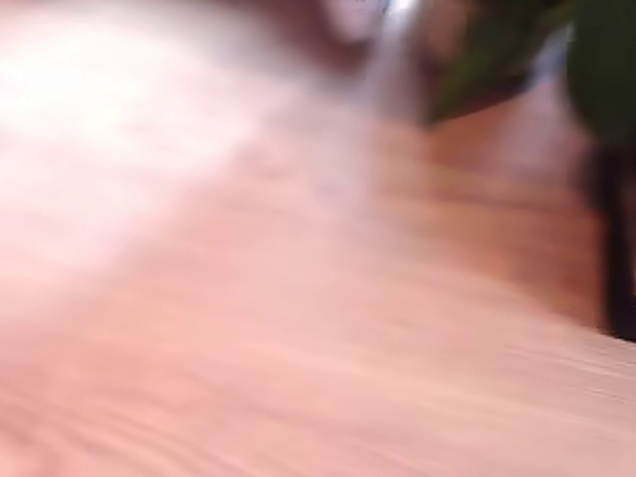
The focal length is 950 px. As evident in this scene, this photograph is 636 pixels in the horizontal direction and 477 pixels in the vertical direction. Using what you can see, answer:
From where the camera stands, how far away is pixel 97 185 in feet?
1.247

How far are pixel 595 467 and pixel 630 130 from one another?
0.123m

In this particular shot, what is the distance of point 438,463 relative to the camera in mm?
341

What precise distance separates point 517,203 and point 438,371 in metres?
0.088

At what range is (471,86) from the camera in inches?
15.83

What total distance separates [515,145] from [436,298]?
0.287 ft

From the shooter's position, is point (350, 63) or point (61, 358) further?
point (350, 63)

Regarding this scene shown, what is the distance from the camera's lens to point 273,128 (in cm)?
40.9

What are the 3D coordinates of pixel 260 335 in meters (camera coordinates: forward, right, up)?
(0.357, -0.022, -0.037)

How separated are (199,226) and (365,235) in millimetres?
67

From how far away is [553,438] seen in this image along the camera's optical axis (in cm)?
35.4

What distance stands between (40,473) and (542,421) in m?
0.183

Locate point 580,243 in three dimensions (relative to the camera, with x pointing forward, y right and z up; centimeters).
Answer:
(40.2, 10.7, -0.3)

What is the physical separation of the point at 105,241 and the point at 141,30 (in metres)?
0.110

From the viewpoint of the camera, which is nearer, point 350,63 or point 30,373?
point 30,373

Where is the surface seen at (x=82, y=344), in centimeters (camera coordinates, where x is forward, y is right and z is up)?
(34.3, -8.7, -3.9)

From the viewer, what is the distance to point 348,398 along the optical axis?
1.145 feet

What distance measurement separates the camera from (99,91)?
40.4 centimetres

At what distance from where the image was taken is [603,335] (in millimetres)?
380

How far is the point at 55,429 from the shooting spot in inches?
12.79
